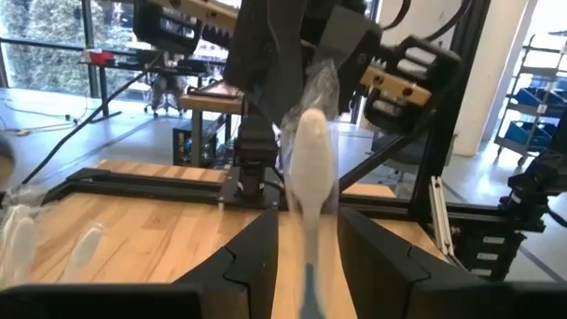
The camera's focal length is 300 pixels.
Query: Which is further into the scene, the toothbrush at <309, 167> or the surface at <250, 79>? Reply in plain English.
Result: The surface at <250, 79> is the more distant one.
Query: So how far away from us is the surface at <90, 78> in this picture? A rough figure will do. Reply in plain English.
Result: Looks like 420cm.
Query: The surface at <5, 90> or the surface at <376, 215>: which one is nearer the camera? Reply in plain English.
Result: The surface at <376, 215>, it seems.
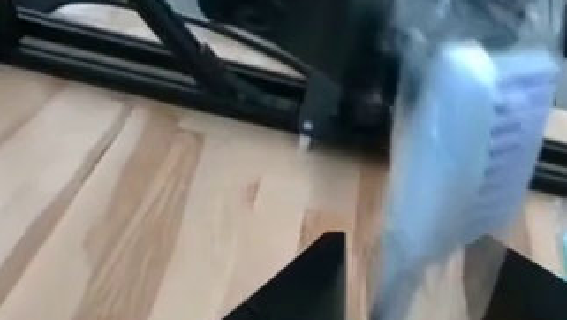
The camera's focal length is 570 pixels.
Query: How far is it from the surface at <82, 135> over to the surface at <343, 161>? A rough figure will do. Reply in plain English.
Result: Approximately 24cm.
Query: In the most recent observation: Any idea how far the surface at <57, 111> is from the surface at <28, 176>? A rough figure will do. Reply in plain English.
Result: Roughly 9cm in a straight line.
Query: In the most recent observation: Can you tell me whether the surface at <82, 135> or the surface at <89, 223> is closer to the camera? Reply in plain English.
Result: The surface at <89, 223>.
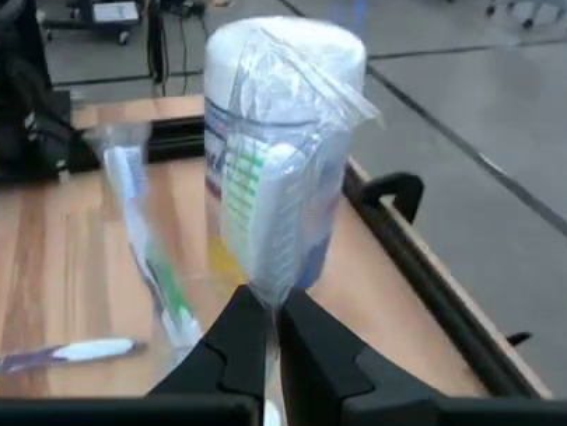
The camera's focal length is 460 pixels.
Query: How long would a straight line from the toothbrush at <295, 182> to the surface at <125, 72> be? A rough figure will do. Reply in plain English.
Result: 306cm
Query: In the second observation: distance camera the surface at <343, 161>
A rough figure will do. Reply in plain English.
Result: Close to 55cm.
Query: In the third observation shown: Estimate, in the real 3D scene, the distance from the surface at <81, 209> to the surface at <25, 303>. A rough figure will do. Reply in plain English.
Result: They're about 13cm apart.
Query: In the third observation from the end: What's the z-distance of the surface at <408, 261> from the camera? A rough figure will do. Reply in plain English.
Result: 7cm or so.
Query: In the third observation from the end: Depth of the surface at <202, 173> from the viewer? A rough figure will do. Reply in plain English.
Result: The camera is 77cm from the surface at <202, 173>.
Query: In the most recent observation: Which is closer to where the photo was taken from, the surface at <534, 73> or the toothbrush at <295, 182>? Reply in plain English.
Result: That's the toothbrush at <295, 182>.
